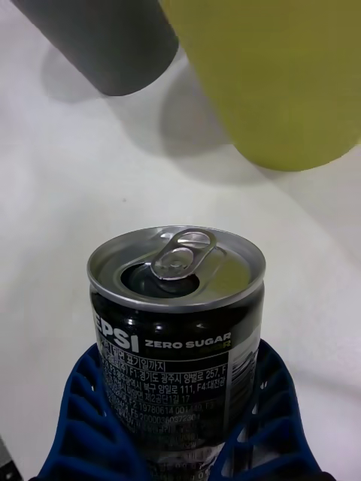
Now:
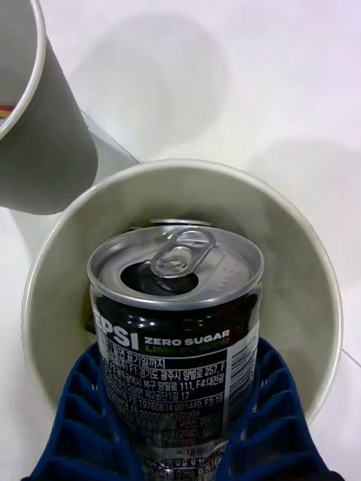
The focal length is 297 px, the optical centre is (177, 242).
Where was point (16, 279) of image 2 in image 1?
[113, 154]
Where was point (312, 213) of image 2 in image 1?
out of view
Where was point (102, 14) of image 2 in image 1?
out of view
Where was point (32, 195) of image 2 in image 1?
[116, 20]
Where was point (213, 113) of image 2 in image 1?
out of view
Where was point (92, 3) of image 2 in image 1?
out of view
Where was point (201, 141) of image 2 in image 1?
out of view
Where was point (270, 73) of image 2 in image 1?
out of view
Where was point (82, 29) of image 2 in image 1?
out of view
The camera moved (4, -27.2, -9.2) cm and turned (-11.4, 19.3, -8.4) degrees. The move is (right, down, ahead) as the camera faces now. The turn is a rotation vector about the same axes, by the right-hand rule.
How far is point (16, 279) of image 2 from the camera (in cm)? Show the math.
Match in image 1: (113, 154)
Lens distortion: small
Without the rotation = (113, 154) rotated by (11.4, -19.3, 8.4) degrees = (6, 46)
Parallax in y = 46 − 279 = -233 px
Pixels from centre = 46 − 242 = -196 px
Depth = (focal length × move down − pixels from centre × move ahead) / parallax = (297 × (-27.2) − (-196) × (-9.2)) / (-233) = (-8078.4 − 1803.2) / (-233) = -9881.6 / (-233) = 42.4 cm
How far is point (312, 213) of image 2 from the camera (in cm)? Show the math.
Match in image 1: out of view, so can't triangulate
Estimated depth ≈ 40.8 cm
